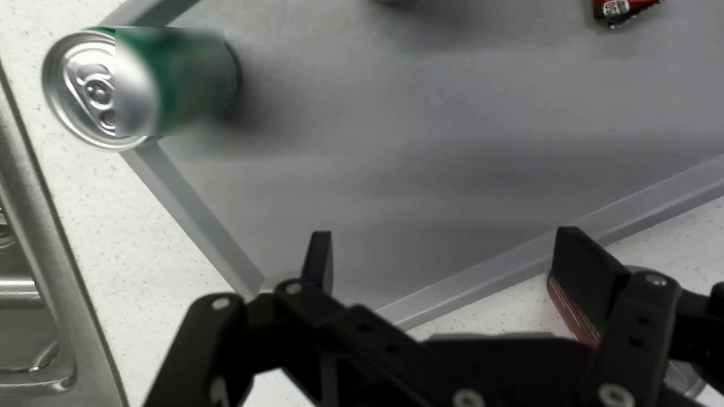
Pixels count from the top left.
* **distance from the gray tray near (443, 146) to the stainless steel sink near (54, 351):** 414 millimetres
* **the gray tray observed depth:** 292 millimetres
